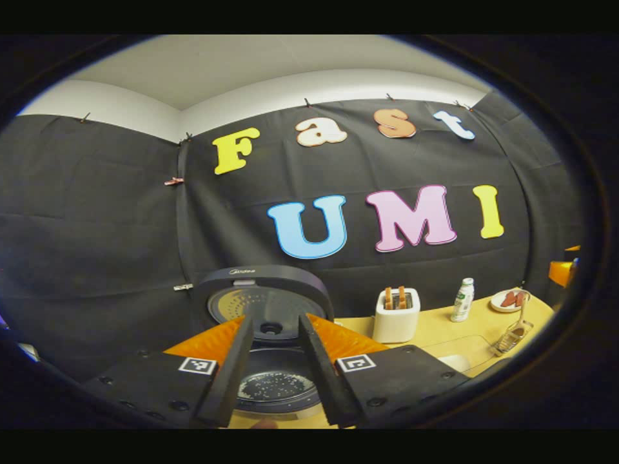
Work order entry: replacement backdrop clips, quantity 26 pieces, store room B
1. Pick the nearer of the spot at column 222, row 306 and the rice cooker seen at column 271, row 335. Reply in plain English.
Looking at the spot at column 222, row 306 and the rice cooker seen at column 271, row 335, the camera sits closer to the spot at column 222, row 306.
2. the depth at the spot at column 440, row 178? I need it in millimetres. Reply in plain English.
The scene depth at the spot at column 440, row 178 is 727 millimeters.
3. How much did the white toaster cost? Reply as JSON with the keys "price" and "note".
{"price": null, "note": "The photo doesn't show what the toaster cost."}
4. Who's closer to the camera, the white toaster seen at column 396, row 314 or the point seen at column 275, row 386? Reply in plain English.
Of the white toaster seen at column 396, row 314 and the point seen at column 275, row 386, the one in front from the camera's view is the point seen at column 275, row 386.
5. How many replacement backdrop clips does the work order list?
The work order lists 26 pieces.
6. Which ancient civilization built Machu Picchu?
Machu Picchu was built by the Inca civilization.
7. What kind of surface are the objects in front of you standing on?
They are on a light yellowish tabletop in front of a black cloth backdrop.
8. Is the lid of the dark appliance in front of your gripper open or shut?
It is open.
